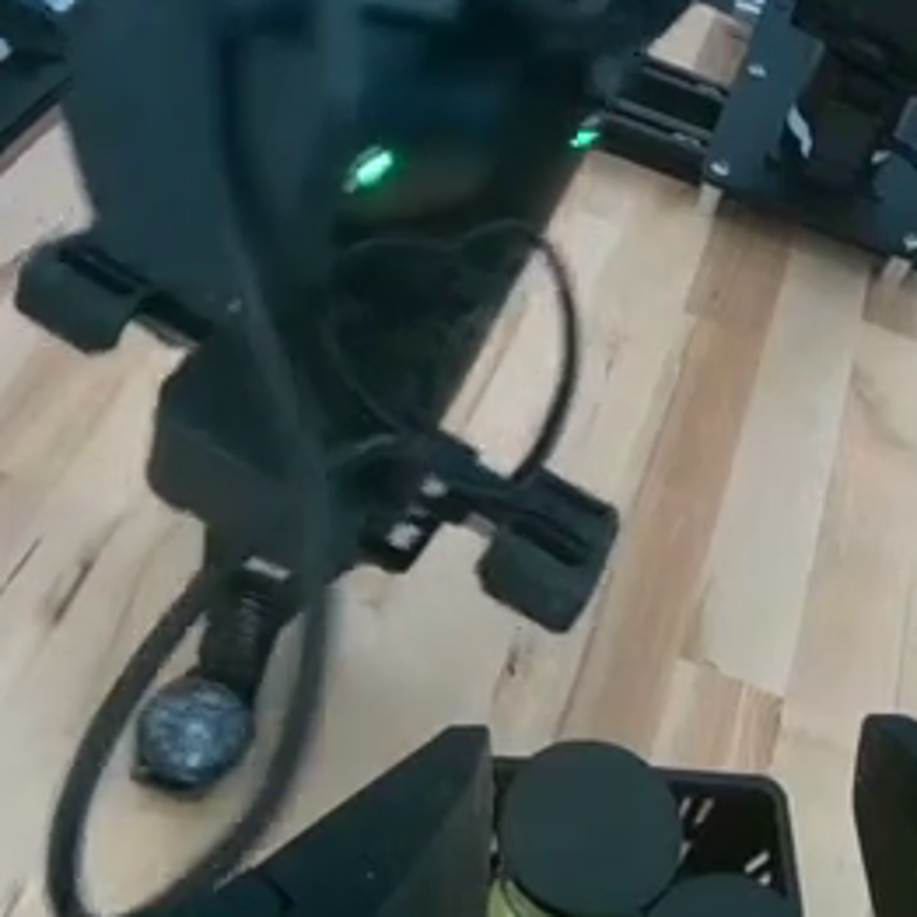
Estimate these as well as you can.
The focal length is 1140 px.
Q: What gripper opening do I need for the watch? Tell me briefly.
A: My estimate is 35 mm.
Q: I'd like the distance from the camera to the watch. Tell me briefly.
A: Depth: 352 mm.
